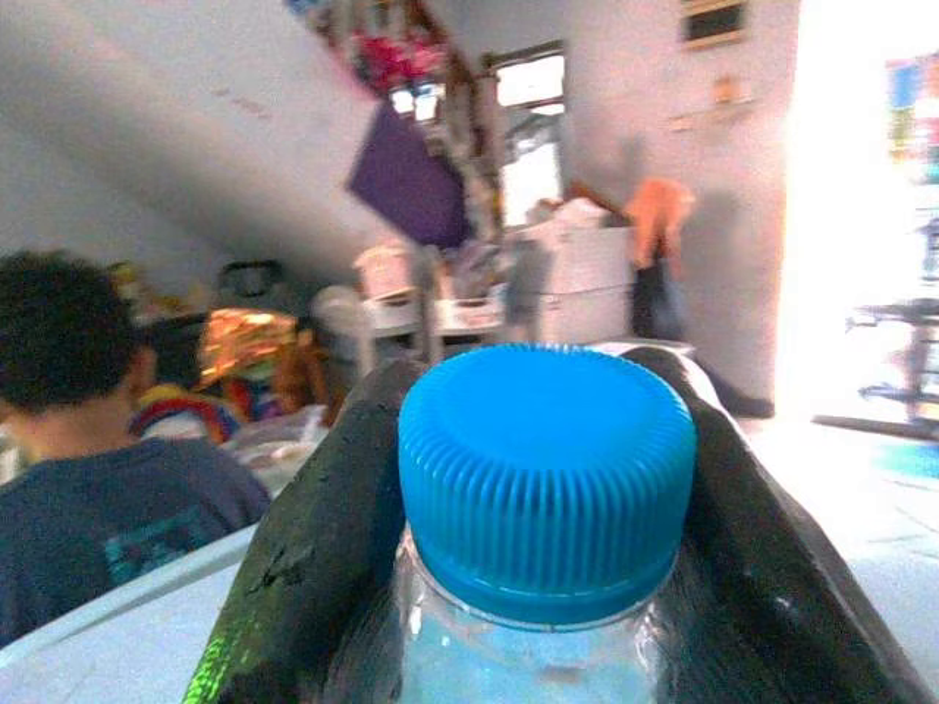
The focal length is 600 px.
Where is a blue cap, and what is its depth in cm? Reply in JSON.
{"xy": [549, 455], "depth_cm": 5.8}
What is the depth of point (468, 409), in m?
0.06
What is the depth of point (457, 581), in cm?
6.1
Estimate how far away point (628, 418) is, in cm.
6.1
